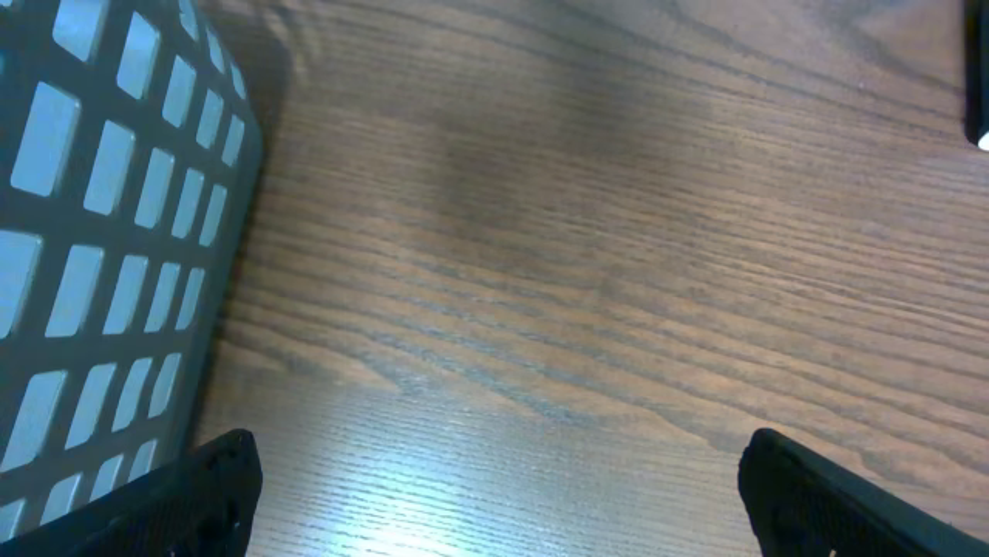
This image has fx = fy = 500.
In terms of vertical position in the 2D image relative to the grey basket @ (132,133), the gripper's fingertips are further down.
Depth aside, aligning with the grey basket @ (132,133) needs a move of 10.9 centimetres left and 4.6 centimetres up.
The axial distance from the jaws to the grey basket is 8.2 centimetres.
